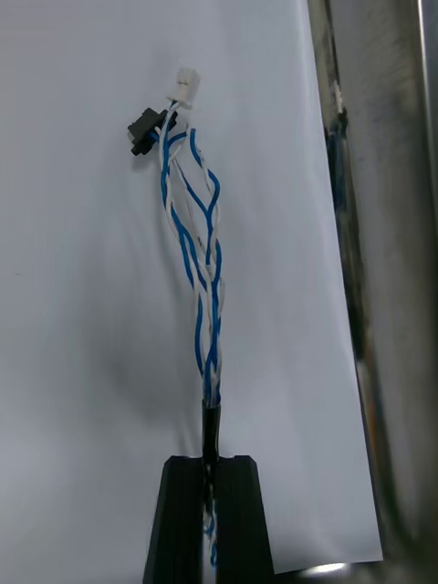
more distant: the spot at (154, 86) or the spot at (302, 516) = spot at (302, 516)
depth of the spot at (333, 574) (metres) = 0.135
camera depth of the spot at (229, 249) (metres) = 0.112
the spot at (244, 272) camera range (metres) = 0.114
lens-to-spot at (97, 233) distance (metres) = 0.107
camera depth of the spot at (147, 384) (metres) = 0.118
